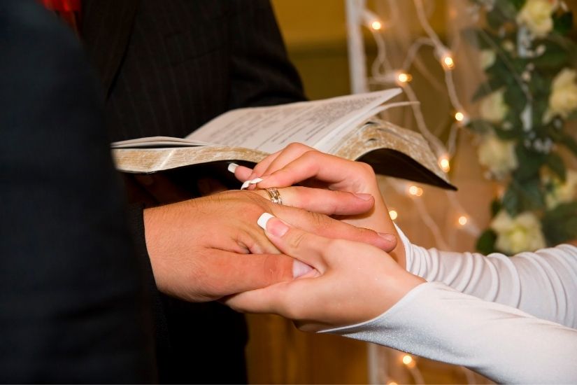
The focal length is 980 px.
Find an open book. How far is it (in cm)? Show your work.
Location: (288, 127)
Edges: (112, 144), (419, 136)
Apparent size = sqrt((419 - 112)^2 + (144 - 136)^2) = 307 px
Physical size ≈ 25.0 cm
Distance from the camera = focal length * physical size / apparent size = 980 * 25.0 / 307 = 79.8 cm
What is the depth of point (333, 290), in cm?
63.0
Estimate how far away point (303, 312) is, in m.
0.642
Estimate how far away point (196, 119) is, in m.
1.016
